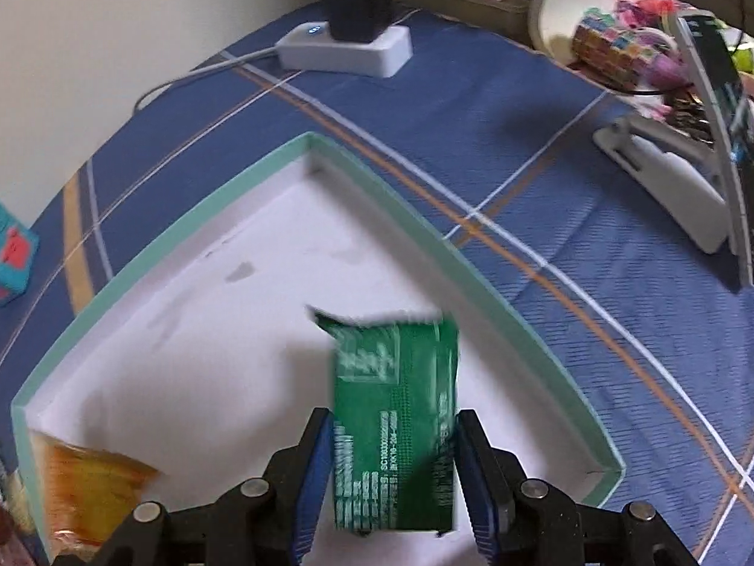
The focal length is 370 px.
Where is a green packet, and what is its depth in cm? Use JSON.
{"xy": [395, 427], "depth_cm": 10.6}
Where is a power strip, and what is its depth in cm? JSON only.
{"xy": [347, 49], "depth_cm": 23.8}
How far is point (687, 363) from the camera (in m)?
0.14
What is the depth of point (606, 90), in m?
0.23
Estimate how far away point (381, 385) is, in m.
0.11
